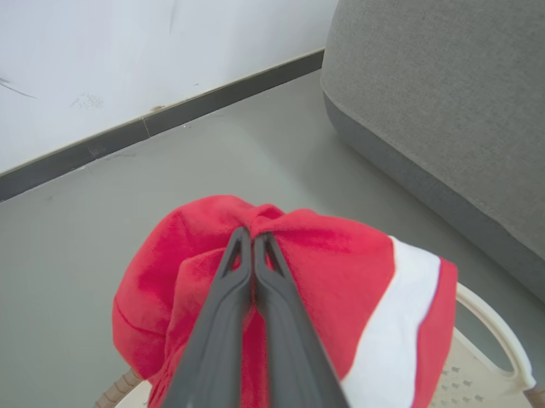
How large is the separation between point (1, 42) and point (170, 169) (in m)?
0.295

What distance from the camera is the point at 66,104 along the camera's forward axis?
1.464ft

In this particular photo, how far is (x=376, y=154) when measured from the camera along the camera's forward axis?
0.460 meters

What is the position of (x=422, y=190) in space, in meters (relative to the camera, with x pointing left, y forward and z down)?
(-0.221, 0.417, -0.019)

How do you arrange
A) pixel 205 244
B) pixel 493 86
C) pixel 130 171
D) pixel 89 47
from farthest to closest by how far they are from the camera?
pixel 130 171
pixel 89 47
pixel 493 86
pixel 205 244

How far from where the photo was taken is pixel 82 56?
417mm

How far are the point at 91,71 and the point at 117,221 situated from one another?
25.2 cm

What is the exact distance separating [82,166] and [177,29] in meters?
0.317

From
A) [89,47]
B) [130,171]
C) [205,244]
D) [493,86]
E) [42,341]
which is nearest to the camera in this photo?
[205,244]

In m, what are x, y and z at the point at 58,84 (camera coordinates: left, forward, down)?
(0.342, 0.419, -0.193)

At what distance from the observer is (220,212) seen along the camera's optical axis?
120 mm

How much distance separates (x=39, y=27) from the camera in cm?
36.1

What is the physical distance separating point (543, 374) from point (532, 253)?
18.8 cm

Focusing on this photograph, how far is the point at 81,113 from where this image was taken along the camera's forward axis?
470 mm

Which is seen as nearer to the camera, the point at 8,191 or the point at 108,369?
the point at 108,369

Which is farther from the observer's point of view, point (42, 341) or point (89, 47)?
point (89, 47)

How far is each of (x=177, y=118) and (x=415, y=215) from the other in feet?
1.667

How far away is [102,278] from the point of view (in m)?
0.395

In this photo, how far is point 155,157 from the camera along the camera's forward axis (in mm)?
543

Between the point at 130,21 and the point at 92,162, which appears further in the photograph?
the point at 92,162

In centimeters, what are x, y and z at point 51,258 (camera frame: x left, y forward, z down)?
(35.2, 40.9, 8.7)

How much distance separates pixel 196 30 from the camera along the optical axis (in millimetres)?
499

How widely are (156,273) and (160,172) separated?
0.450 meters
